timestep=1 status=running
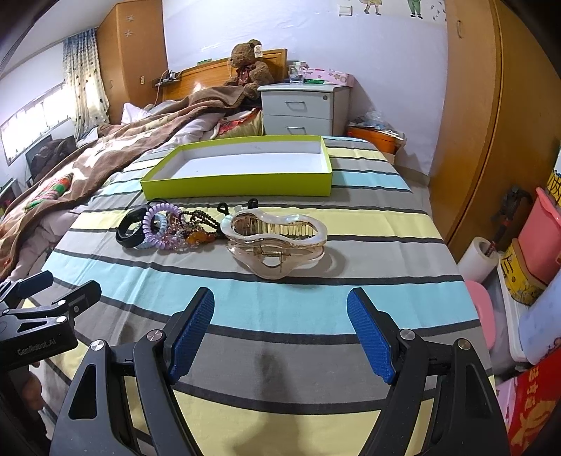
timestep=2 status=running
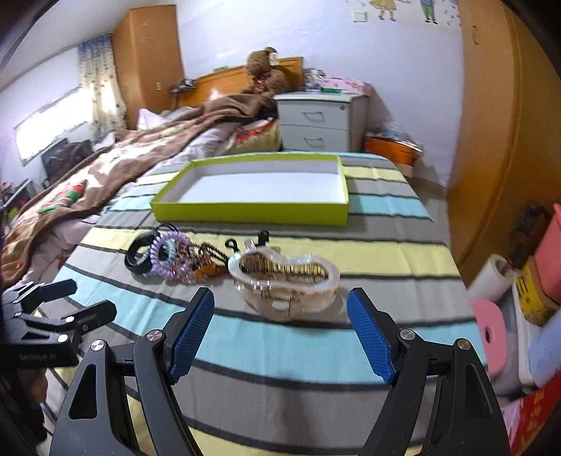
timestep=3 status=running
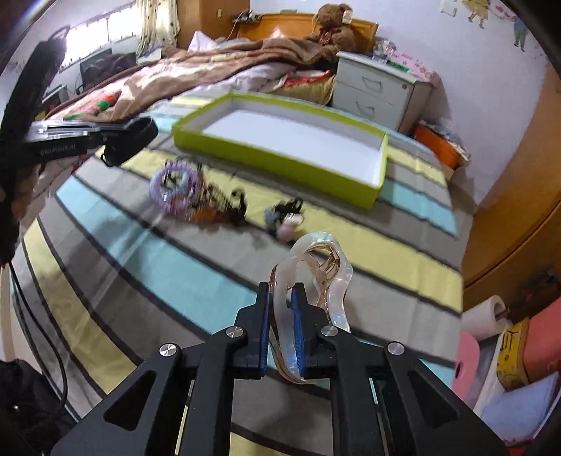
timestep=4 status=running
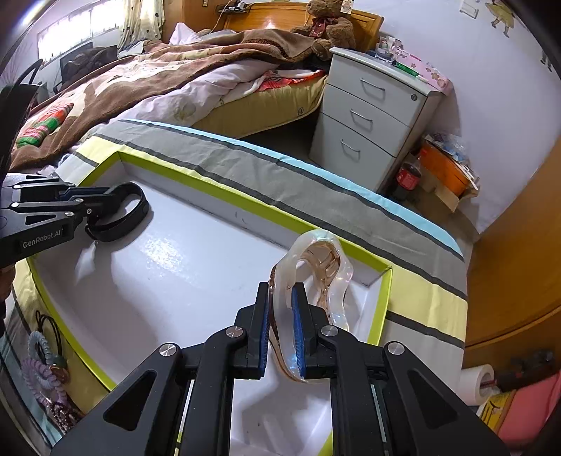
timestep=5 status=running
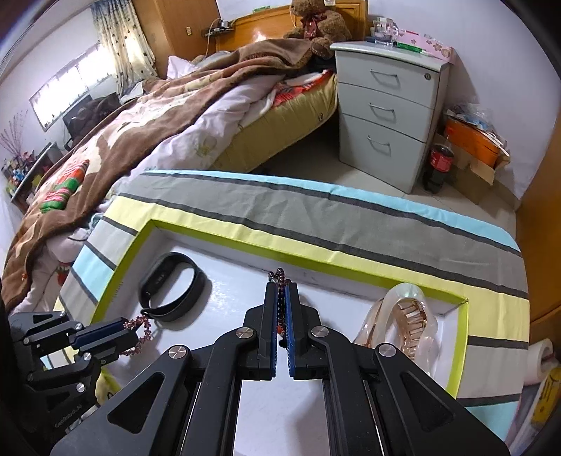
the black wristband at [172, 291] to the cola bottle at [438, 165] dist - 0.958 meters
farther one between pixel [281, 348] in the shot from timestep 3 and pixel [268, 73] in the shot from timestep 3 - Pixel [268, 73] in the shot from timestep 3
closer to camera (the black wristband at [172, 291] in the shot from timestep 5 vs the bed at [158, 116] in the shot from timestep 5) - The black wristband
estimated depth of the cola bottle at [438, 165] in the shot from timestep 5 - 0.668 meters
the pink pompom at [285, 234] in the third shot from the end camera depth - 0.183 meters
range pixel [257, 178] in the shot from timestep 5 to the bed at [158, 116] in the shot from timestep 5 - 0.777 meters
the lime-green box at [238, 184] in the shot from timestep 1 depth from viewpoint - 0.265 meters
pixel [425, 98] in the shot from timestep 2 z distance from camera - 0.876 meters
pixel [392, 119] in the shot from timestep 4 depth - 0.606 meters
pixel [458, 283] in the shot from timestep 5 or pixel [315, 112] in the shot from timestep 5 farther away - Pixel [315, 112] in the shot from timestep 5
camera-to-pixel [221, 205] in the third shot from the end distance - 0.193 meters
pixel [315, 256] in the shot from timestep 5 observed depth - 0.173 meters
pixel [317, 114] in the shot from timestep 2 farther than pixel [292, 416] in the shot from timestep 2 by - 0.811 meters
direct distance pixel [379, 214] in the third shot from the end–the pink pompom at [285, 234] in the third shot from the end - 0.111 meters
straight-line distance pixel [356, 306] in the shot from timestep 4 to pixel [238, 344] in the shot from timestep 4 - 0.105 meters
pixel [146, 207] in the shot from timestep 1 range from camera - 0.223 meters
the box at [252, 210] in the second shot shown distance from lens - 0.258 meters
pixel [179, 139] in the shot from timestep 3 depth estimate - 0.255 meters
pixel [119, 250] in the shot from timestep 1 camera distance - 0.215 meters
